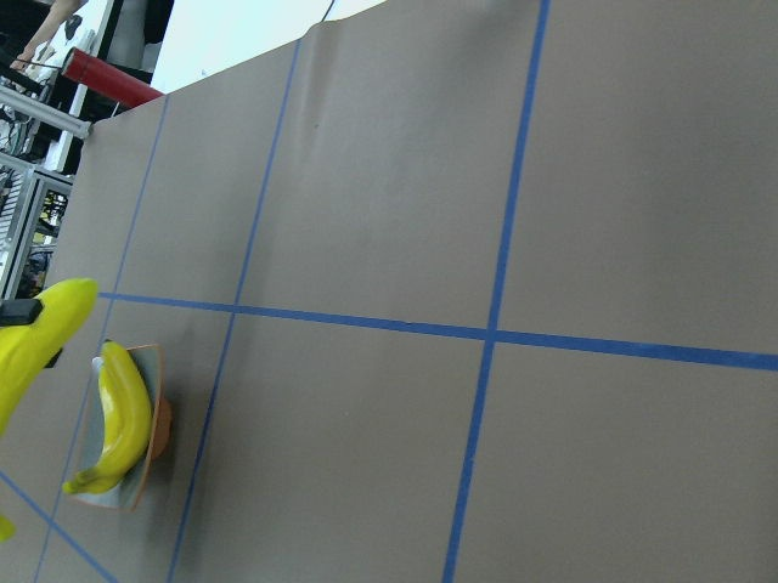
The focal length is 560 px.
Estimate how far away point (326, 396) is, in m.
0.601
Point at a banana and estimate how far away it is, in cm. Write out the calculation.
Pixel: (125, 401)
Edges: (97, 492), (134, 363)
Span in the image = √((134 − 97)² + (492 − 363)²) = 134 px
True span ≈ 17.0 cm
Depth = focal length × true span ÷ span in the image = 560 × 17.0 ÷ 134 = 71.0 cm
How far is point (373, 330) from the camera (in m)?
0.578
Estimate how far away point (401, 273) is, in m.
0.571
